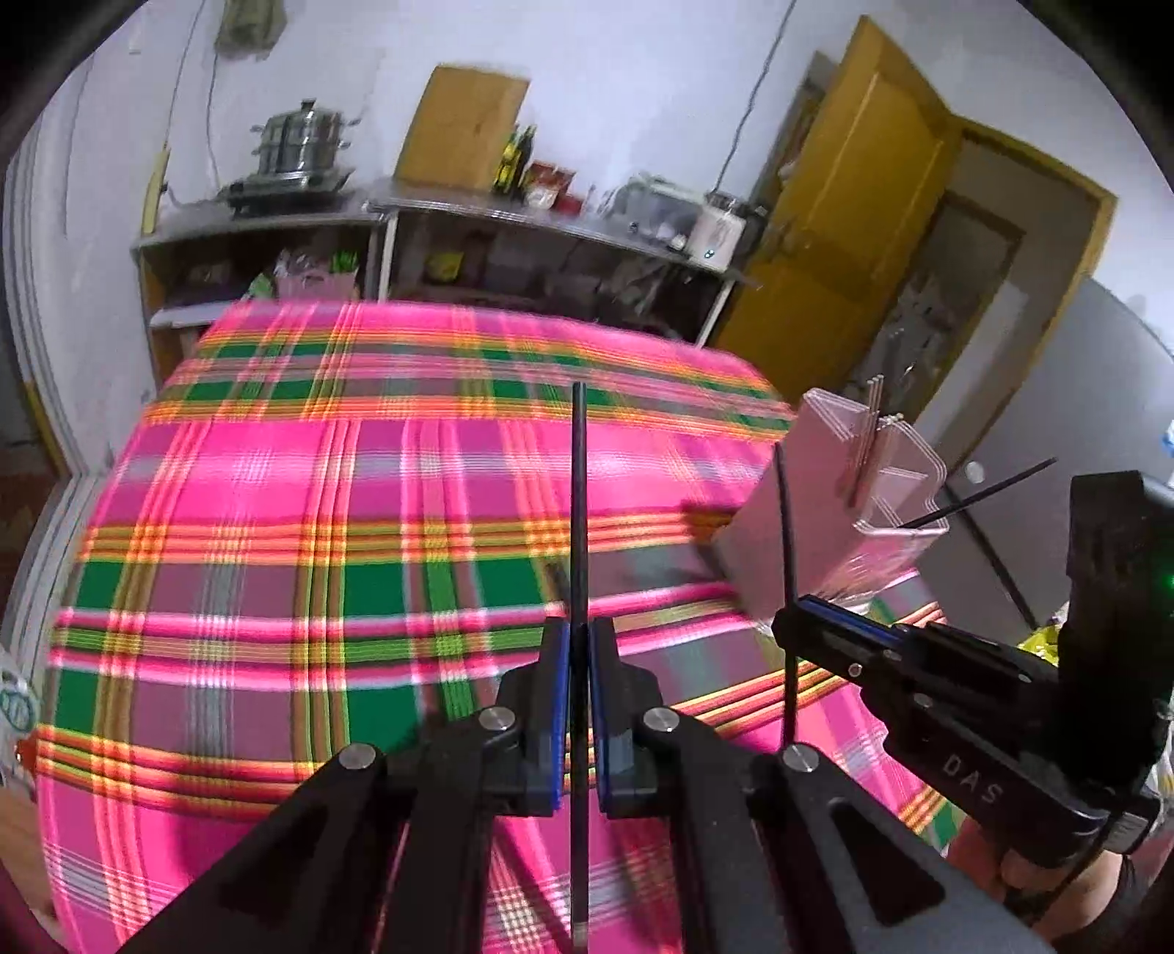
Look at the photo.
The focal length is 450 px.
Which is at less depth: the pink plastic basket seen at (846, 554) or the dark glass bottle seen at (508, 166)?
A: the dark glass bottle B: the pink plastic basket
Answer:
B
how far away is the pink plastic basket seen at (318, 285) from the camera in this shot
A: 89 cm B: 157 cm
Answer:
A
